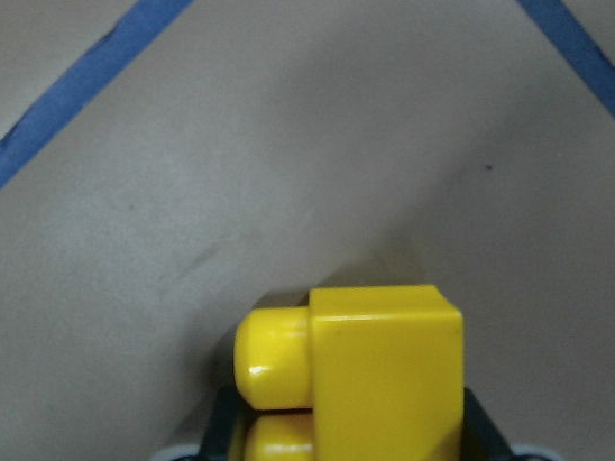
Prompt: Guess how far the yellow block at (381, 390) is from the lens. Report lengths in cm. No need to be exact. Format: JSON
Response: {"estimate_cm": 13}

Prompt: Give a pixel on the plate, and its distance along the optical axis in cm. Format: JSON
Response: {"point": null, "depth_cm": null}

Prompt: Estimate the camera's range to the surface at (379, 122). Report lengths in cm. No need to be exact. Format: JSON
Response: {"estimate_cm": 15}

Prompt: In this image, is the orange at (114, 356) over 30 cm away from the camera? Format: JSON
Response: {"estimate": null}

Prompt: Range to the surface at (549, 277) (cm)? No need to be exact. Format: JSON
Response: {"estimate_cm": 16}

